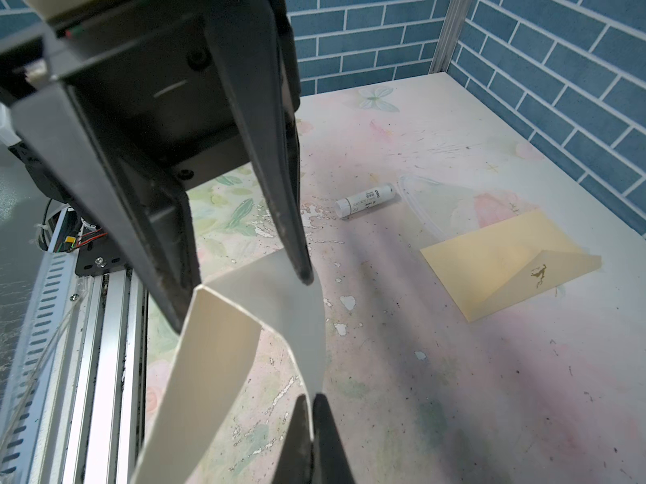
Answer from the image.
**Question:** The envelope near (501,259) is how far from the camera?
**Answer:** ~40.3 cm

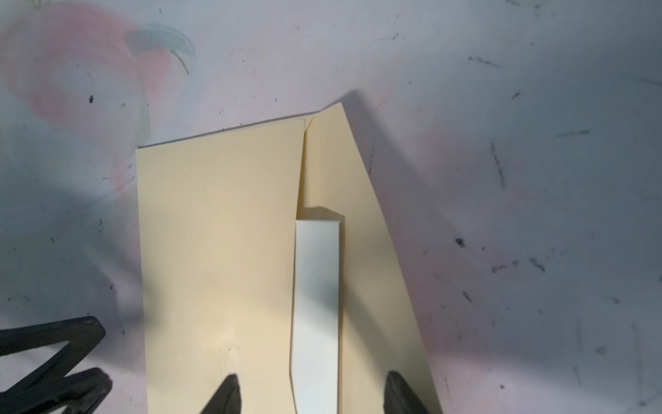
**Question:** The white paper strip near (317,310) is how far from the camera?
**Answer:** ~12.7 cm

